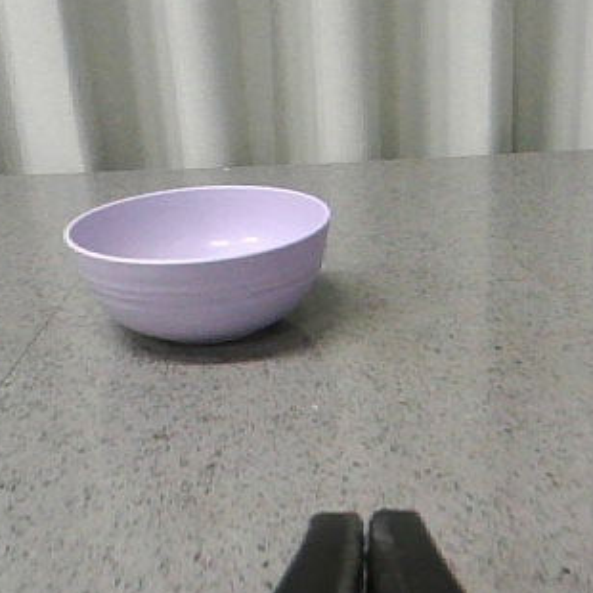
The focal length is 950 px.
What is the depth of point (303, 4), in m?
0.813
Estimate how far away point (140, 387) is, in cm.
43.8
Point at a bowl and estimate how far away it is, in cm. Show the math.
Position in the image: (197, 264)
Endpoints: (79, 264), (320, 264)
Size in the image = 320 − 79 = 241 px
Real size ≈ 11.3 cm
Distance from the camera = focal length × real size ÷ size in the image = 950 × 11.3 ÷ 241 = 44.5 cm
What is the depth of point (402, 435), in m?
0.386
